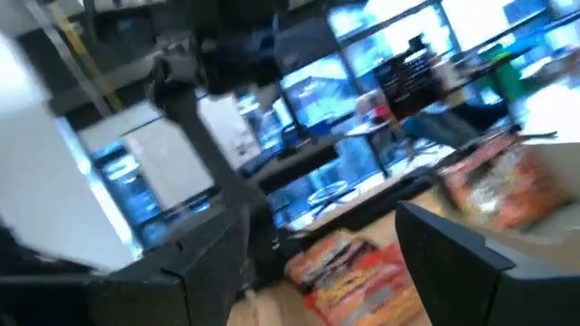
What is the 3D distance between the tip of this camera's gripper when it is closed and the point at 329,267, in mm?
345

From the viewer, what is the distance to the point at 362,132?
2.496 m

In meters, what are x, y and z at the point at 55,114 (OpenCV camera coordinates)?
(-2.361, -0.490, 2.866)

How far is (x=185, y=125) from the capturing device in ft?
1.696

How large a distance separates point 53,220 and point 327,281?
10.337 ft

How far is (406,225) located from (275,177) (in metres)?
0.779

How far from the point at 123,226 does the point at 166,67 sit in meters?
3.107

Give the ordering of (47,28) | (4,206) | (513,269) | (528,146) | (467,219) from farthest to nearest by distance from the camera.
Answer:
1. (47,28)
2. (4,206)
3. (528,146)
4. (467,219)
5. (513,269)

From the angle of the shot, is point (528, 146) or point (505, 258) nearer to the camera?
point (505, 258)

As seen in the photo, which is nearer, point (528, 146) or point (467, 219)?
point (467, 219)

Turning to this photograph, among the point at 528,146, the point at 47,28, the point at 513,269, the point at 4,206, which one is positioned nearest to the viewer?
the point at 513,269

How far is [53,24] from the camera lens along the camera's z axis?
279.1cm

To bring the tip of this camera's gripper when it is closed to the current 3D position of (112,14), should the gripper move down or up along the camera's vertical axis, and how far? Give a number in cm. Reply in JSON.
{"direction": "up", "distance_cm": 11.8}

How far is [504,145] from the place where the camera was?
356 millimetres

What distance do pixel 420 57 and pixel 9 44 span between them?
12.116ft

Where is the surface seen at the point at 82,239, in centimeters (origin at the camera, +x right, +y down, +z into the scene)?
(-196.0, 69.3, 268.6)

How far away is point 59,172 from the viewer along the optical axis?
2.673 metres

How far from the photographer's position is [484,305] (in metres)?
0.063

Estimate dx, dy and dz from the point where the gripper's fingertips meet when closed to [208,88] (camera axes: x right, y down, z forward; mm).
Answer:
(-106, -102, 215)

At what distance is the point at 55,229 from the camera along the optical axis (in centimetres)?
260.9

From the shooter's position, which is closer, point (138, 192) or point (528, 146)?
point (528, 146)

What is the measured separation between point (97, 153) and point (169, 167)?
733 mm

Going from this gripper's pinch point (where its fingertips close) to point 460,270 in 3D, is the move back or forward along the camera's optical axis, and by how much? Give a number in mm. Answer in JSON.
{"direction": "back", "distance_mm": 39}

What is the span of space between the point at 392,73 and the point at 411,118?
1.580ft

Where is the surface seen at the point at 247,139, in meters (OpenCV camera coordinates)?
(-0.512, -0.272, 3.167)

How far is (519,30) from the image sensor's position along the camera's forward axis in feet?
11.941

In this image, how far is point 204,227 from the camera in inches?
3.21
